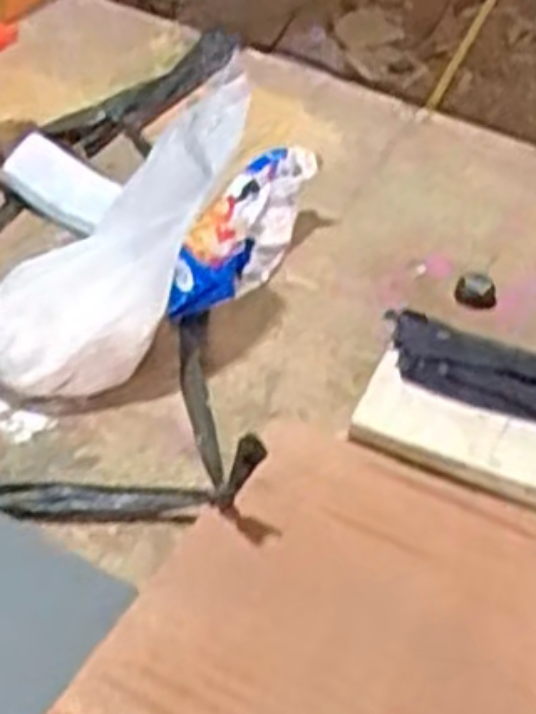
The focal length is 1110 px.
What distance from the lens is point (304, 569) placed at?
2.095 ft

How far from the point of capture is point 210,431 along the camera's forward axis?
716mm

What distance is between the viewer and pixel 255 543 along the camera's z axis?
2.126 feet

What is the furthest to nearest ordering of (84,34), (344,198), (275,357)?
(84,34) → (344,198) → (275,357)

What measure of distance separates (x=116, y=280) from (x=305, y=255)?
20.6 cm

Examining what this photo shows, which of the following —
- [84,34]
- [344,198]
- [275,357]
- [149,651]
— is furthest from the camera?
[84,34]

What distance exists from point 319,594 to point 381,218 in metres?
0.409

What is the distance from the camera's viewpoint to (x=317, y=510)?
2.202ft

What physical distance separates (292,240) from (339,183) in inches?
4.05

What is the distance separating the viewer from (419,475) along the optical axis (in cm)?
70.6

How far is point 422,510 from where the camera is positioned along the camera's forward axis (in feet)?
2.242

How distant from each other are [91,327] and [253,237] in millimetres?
181

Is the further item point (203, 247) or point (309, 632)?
point (203, 247)

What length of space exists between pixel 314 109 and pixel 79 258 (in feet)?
1.257

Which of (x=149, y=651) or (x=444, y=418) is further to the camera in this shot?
(x=444, y=418)

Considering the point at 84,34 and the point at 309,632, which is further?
the point at 84,34

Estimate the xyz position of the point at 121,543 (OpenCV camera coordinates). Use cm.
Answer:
(-8.7, 11.1, 64.9)

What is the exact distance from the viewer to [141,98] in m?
1.027

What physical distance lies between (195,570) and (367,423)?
17.0 cm

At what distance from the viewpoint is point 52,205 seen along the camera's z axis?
922 millimetres

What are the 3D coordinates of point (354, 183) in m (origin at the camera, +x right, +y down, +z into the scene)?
(0.072, -0.144, 0.980)

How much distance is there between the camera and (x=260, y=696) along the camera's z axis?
570mm

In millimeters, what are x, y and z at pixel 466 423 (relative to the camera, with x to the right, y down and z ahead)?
(127, 43, 722)
